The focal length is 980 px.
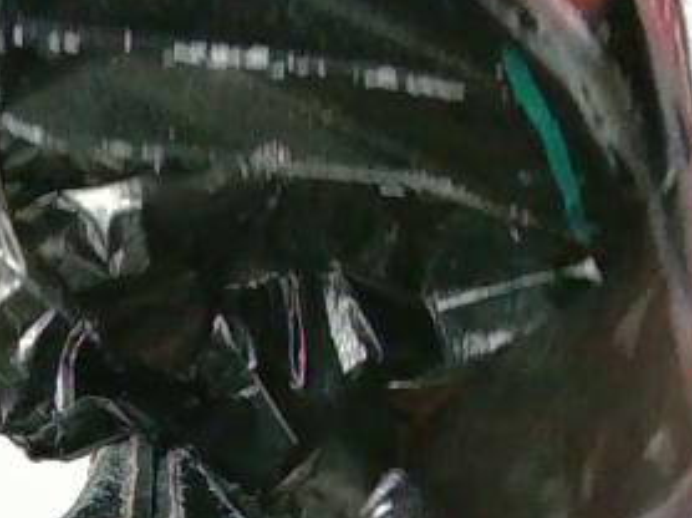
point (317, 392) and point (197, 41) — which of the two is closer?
point (197, 41)

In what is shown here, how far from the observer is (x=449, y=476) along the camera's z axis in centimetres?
14.3

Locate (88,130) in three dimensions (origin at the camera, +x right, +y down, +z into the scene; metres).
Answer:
(-0.027, -0.014, 0.102)

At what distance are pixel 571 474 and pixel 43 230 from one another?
80mm

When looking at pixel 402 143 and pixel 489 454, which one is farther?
pixel 489 454

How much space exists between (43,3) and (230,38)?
0.017 meters

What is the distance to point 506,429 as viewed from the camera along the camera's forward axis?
0.139 meters

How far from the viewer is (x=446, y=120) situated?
103 mm

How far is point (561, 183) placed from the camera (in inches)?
4.33

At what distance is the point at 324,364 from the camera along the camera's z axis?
5.44 inches

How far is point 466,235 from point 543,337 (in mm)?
17

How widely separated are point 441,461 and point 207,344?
0.037 meters

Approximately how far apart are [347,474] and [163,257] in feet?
0.136

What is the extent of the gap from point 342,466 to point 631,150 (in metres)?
0.062

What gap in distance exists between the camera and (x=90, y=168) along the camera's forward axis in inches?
4.74

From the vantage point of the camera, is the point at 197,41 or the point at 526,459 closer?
the point at 197,41

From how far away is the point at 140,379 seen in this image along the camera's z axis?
0.132 meters

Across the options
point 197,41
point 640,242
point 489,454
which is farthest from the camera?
point 489,454

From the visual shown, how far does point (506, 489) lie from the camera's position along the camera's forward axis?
143mm

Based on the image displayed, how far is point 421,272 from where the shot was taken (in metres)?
0.135

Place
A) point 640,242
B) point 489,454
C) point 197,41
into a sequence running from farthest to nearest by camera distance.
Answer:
point 489,454, point 640,242, point 197,41

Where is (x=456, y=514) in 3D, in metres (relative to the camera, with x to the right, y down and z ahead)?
(0.016, 0.037, 0.144)

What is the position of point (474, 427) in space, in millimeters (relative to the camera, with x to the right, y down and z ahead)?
(17, 23, 140)
